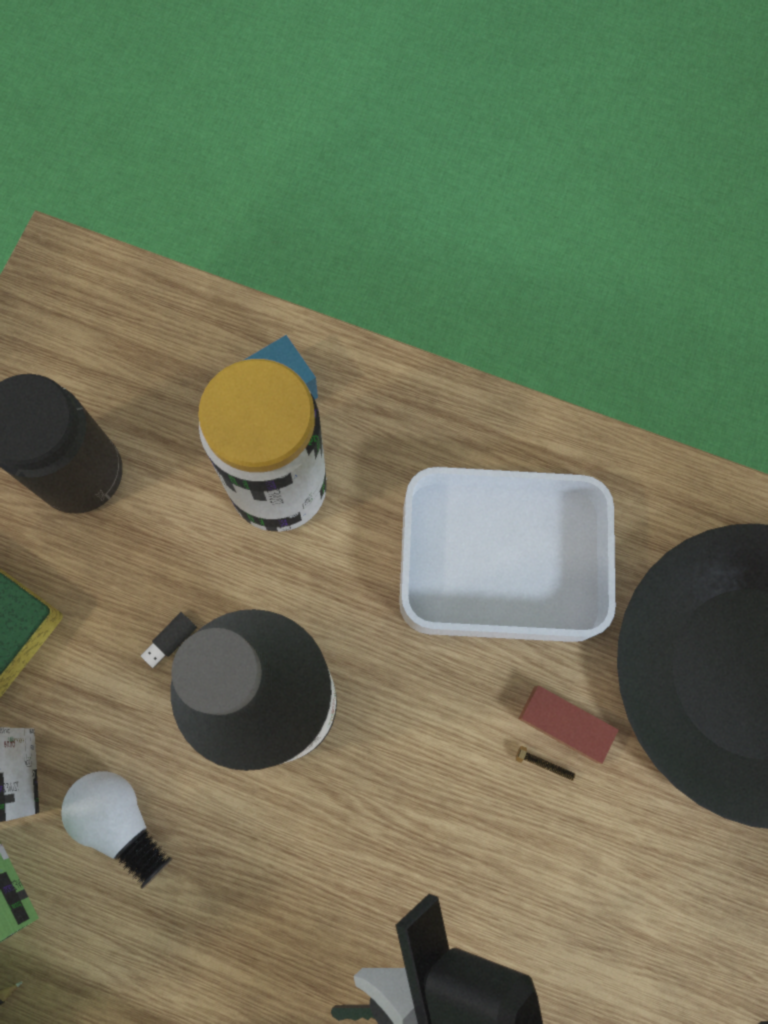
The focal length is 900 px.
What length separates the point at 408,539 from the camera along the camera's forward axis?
0.610 metres

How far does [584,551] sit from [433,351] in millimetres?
753

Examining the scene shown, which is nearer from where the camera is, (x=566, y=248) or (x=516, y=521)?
(x=516, y=521)

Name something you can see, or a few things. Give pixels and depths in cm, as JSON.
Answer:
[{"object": "bolt", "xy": [543, 763], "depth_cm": 60.0}, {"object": "bulb", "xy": [112, 824], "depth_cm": 55.1}]

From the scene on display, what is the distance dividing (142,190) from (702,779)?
47.04 inches

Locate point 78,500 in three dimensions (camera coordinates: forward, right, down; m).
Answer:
(0.606, -0.205, -0.008)

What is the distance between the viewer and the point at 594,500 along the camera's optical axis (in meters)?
0.644

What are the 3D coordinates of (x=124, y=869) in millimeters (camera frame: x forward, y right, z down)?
(561, -161, 222)

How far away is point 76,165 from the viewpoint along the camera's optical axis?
1.399 meters

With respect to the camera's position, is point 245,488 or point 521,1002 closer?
point 521,1002

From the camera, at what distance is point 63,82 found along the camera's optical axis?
4.706ft

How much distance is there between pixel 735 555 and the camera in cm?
63.3

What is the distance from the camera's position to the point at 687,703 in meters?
0.616

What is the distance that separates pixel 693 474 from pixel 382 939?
38.7 centimetres

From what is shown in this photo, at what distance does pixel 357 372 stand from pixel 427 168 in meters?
0.868

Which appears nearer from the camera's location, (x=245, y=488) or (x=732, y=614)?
(x=245, y=488)

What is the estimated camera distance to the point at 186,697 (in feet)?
1.040

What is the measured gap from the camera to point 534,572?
636 mm
